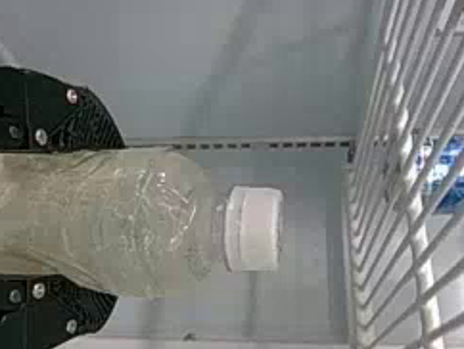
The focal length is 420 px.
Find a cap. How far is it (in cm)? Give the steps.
Pixel: (254, 221)
Opposite edges: (250, 268), (255, 188)
Size in the image = √((255 − 250)² + (268 − 188)²) = 80 px
Physical size ≈ 2.8 cm
Depth = focal length × physical size / size in the image = 420 × 2.8 / 80 = 14.7 cm
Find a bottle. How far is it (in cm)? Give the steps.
Pixel: (112, 217)
Opposite edges: (94, 152), (94, 288)
Size in the image = 288 − 152 = 136 px
Physical size ≈ 4.8 cm
Depth = focal length × physical size / size in the image = 420 × 4.8 / 136 = 14.8 cm
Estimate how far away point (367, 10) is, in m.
0.280
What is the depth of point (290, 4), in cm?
27.8
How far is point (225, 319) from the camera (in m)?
0.388
